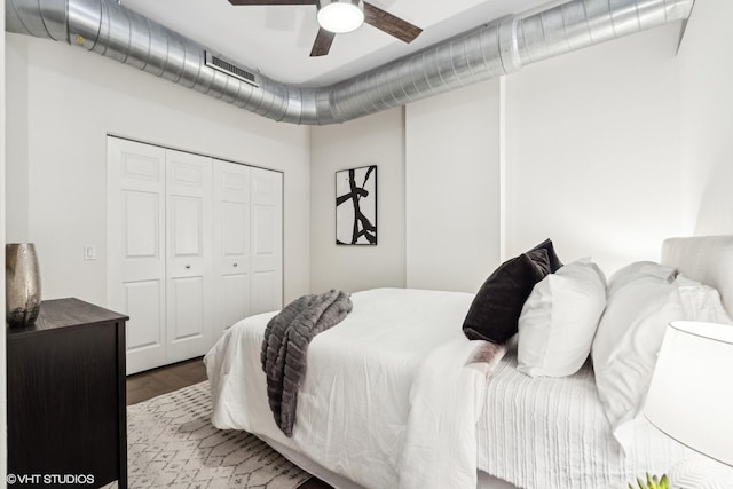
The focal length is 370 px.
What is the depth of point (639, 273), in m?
1.507
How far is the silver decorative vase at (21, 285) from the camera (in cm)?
140.6
